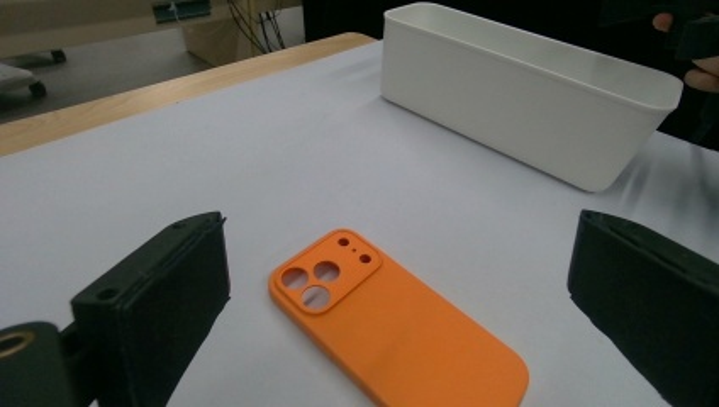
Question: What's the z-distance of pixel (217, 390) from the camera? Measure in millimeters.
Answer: Depth: 189 millimeters.

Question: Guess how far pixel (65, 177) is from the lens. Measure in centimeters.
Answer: Its depth is about 29.5 centimeters.

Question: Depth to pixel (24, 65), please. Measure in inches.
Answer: 66.0 inches, roughly.

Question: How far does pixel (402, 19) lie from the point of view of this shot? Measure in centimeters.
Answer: Somewhere near 42.4 centimeters.

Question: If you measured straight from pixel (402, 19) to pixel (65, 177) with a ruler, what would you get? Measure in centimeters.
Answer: 36.9 centimeters or so.

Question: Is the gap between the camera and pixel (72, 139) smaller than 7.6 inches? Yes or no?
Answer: no

